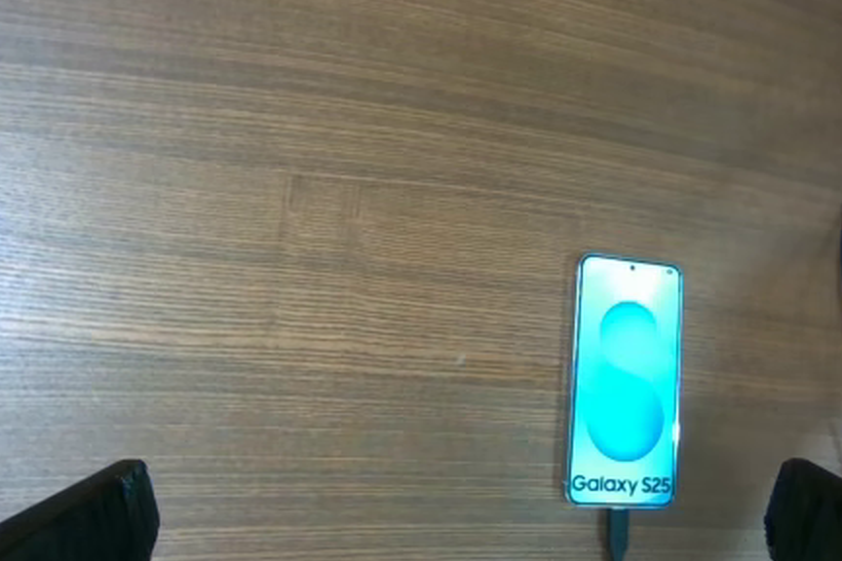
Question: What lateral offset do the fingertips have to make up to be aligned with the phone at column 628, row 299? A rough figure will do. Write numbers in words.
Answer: Ninety-eight millimetres right

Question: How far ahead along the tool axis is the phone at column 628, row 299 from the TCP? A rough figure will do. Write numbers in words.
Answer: Two hundred sixty-six millimetres

